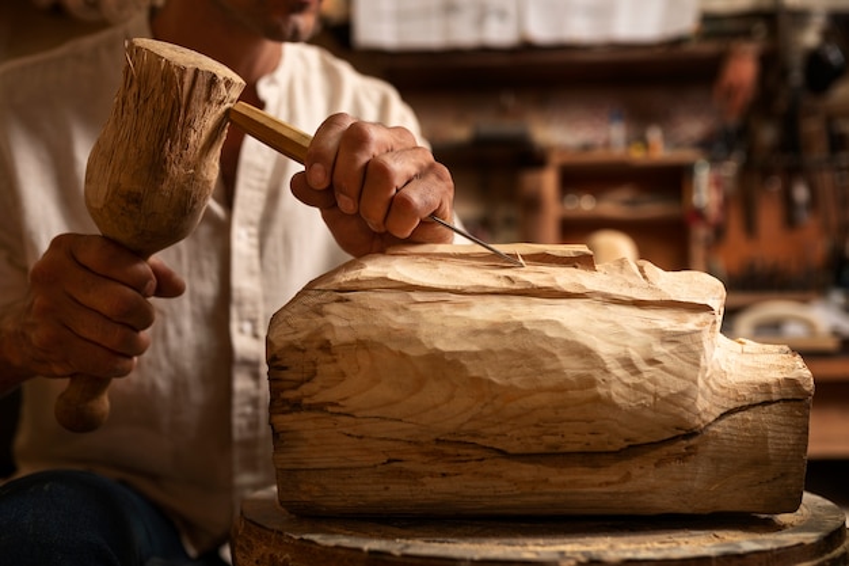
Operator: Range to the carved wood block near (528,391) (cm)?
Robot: 107.5 centimetres
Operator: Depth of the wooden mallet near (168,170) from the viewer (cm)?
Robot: 112.8 centimetres
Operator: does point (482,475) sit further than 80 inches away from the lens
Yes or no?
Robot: no
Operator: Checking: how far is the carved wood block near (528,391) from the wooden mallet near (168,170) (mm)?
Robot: 321 millimetres
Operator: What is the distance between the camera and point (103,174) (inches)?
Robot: 45.1 inches
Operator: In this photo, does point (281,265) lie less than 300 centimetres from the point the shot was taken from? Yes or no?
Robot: yes
